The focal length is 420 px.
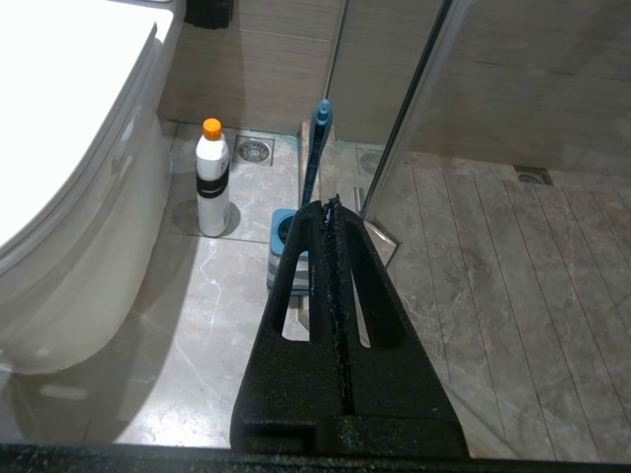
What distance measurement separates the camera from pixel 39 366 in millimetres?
652

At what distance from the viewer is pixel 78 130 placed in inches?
17.03

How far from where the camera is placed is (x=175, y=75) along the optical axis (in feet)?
3.183

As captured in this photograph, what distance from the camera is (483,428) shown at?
728mm

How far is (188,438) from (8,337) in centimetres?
32.9

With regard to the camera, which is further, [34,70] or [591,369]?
[591,369]

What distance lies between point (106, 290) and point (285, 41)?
2.084ft

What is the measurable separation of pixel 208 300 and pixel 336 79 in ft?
1.834

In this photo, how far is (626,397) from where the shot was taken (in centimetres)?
79.8

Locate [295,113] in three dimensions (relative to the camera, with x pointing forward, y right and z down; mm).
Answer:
(1063, -52, -308)

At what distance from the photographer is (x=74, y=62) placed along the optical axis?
496 mm

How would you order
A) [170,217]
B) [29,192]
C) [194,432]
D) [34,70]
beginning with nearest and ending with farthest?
[29,192], [34,70], [194,432], [170,217]

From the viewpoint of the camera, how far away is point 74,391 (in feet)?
2.212

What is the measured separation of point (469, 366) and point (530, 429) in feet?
0.439

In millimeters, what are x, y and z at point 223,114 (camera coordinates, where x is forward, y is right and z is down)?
(1056, -233, -308)

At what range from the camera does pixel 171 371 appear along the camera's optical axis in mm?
723

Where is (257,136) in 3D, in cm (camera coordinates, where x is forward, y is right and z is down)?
(108.8, -15.2, -25.9)

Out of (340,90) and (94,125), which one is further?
(340,90)

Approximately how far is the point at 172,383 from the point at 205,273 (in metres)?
0.225

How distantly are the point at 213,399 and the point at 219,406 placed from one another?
1.6 cm

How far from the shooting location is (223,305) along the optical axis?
2.674ft

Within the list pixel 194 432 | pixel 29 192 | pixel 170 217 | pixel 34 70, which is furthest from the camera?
pixel 170 217
